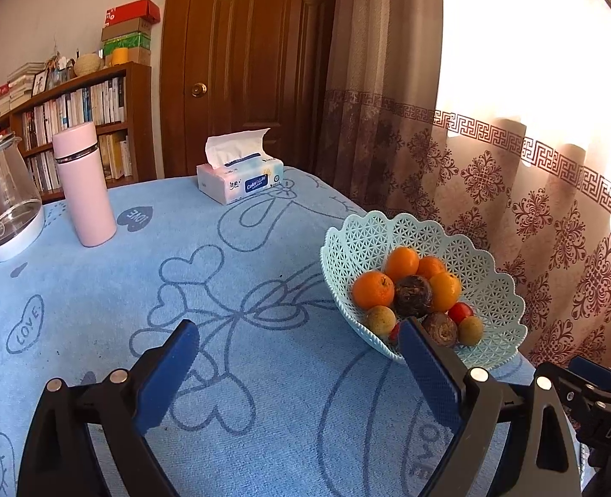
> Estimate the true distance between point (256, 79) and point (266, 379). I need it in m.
~1.240 metres.
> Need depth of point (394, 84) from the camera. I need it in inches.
~29.6 inches.
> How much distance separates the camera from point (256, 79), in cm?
~102.4 centimetres.
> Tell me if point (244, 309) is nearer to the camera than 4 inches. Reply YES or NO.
NO.
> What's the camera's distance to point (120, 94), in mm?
~757 millimetres.
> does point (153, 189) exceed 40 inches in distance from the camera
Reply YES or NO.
NO.
